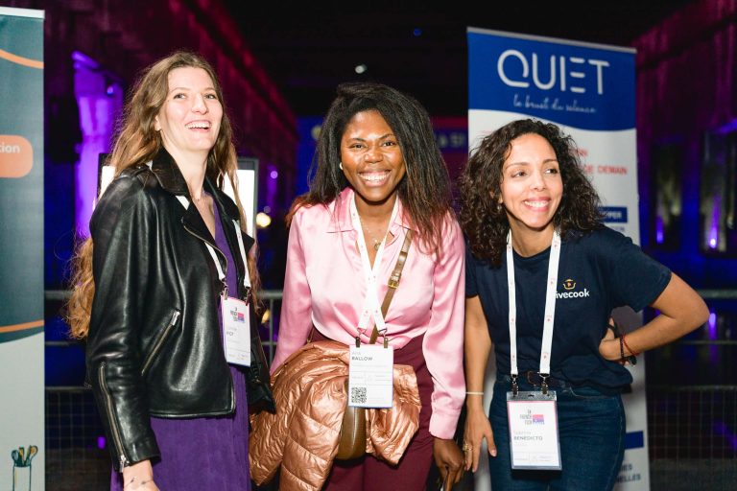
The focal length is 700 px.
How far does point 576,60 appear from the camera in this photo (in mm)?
3770

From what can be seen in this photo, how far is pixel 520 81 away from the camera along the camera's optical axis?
3.64 metres

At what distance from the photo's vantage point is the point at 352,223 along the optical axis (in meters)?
2.29

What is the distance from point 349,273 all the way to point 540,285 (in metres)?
0.62

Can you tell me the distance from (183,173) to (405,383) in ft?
3.04

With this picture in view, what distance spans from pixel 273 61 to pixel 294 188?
767 cm

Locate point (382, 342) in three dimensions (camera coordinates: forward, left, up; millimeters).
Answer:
(2199, -44, -308)

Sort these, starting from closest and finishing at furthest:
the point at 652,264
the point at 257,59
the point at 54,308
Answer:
1. the point at 652,264
2. the point at 54,308
3. the point at 257,59

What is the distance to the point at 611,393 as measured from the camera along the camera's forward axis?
2.24 meters

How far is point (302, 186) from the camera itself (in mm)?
19453

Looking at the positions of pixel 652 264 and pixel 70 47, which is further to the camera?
pixel 70 47

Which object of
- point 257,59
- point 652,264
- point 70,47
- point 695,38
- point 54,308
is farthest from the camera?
point 257,59

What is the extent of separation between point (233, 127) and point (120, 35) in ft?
16.1

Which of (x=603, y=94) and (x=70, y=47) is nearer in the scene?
(x=603, y=94)

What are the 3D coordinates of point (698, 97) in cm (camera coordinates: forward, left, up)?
(1134, -537, 242)

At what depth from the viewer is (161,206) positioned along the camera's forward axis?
1719 mm

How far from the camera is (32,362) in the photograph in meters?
3.03

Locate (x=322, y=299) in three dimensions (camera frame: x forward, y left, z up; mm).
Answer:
(2238, 147, -174)

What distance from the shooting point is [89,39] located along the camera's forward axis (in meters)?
6.36

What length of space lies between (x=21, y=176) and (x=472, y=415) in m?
2.13

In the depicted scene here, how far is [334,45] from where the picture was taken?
12.6m

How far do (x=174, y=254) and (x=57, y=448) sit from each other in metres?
3.89

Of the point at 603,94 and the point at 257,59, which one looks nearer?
the point at 603,94
